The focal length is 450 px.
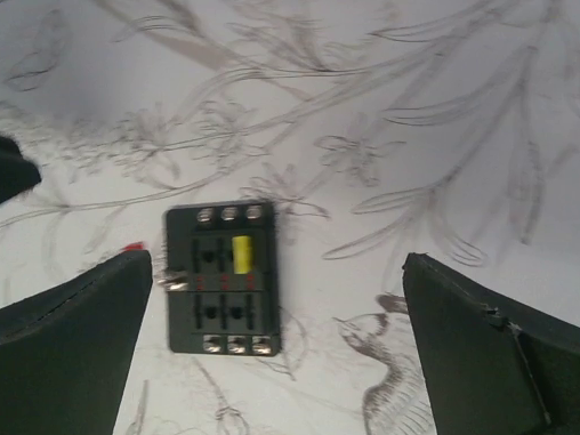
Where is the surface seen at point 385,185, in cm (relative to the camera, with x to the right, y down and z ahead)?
(5.0, -1.7, 23.8)

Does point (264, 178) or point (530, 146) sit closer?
point (530, 146)

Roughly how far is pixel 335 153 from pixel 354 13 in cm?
7.8

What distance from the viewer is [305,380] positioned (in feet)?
0.815

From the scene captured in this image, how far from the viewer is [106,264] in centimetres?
12.5

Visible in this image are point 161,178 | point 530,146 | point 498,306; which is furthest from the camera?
point 161,178

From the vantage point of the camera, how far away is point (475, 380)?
9.6cm

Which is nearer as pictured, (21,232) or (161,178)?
(161,178)

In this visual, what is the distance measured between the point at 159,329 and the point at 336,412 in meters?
0.117

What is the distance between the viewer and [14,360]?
2.87 inches

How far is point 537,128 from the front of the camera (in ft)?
0.711

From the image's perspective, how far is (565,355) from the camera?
0.068 metres

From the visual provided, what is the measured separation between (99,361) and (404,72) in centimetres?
20.0

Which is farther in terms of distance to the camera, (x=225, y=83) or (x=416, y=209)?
(x=225, y=83)

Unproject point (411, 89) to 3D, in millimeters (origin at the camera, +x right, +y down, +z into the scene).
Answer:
(64, -67, 235)

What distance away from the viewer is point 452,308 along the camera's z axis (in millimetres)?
109

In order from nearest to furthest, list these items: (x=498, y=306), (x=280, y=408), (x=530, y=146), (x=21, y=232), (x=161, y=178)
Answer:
(x=498, y=306), (x=530, y=146), (x=280, y=408), (x=161, y=178), (x=21, y=232)

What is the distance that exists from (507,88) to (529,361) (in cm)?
18.3

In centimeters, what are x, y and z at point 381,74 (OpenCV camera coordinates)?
(4.9, -7.7, 23.9)

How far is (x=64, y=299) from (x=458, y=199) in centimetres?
18.9

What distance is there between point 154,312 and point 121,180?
0.284ft

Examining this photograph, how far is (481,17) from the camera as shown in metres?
0.225

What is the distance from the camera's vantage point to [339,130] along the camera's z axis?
0.245 m
